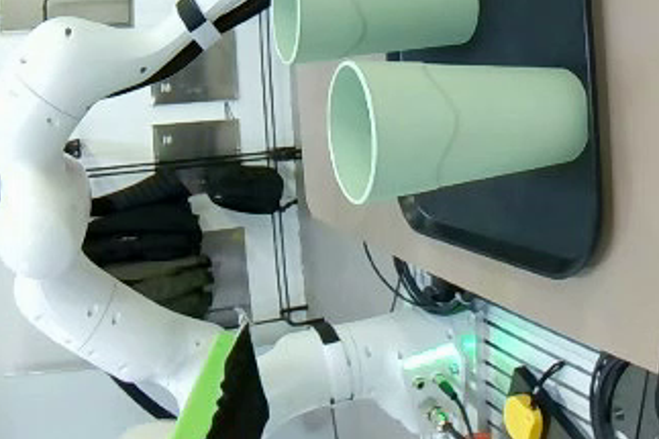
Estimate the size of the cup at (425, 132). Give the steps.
Physical size ≈ 17.1 cm
Opposite edges: (329, 132), (588, 132)
Size in pixels = 588 − 329 = 259 px
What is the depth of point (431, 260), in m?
0.737
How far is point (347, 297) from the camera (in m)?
3.679
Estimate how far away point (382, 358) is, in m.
0.955
